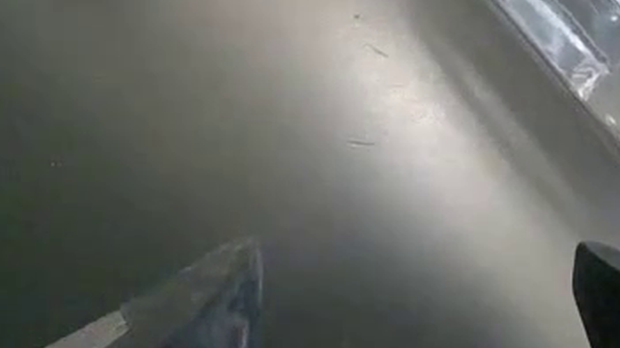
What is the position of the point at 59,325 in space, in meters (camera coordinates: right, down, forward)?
(-0.093, 0.057, 0.224)

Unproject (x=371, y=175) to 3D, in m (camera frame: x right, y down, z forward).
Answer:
(0.024, 0.001, 0.219)

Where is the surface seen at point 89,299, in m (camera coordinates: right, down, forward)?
(-0.082, 0.047, 0.224)

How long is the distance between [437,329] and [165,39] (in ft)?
0.517

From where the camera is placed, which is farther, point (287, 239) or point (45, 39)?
point (45, 39)

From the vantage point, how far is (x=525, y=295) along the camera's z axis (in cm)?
20.3

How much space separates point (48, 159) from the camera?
23.7cm

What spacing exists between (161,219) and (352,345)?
3.41 inches

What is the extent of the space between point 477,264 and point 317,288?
0.060 metres

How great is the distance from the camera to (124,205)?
0.229 meters

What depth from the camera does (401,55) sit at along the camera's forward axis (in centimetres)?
22.7

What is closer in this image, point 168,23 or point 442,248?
point 442,248

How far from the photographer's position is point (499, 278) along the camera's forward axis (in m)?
0.206

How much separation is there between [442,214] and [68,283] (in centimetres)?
14.4

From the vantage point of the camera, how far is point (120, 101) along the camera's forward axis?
238mm

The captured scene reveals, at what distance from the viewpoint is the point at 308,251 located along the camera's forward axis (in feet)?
0.711

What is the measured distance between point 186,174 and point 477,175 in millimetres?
113

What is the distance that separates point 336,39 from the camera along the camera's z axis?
0.231m

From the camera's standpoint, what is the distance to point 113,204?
0.755 ft

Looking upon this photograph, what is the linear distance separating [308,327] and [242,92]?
9.5cm

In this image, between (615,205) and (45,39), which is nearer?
(615,205)
